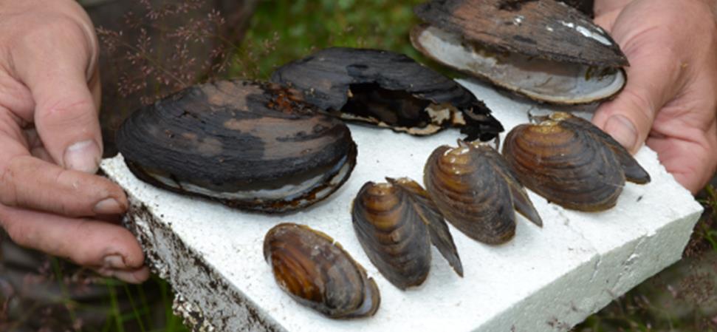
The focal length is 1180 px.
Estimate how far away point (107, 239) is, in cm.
60.4
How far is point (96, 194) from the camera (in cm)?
58.1
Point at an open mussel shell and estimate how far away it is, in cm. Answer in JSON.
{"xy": [238, 147], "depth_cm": 54.0}
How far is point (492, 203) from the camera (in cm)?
54.7
